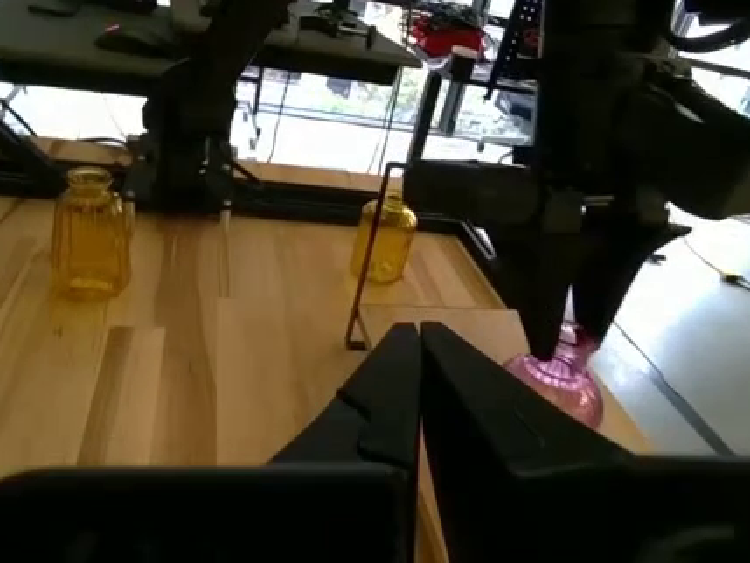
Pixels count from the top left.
Q: Camera-to-yellow vase @ 90,250 range?
A: Around 48.8 cm
Q: Please estimate the real-world length of the yellow vase @ 90,250, taking its longest visible dimension.
A: Around 11.4 cm
